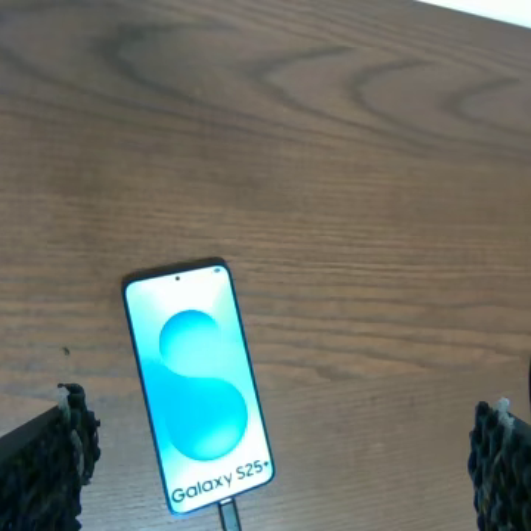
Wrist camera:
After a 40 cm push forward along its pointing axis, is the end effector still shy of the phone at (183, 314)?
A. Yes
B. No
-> B. No
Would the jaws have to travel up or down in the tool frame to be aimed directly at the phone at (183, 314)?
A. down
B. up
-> A. down
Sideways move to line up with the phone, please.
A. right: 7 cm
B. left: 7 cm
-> B. left: 7 cm
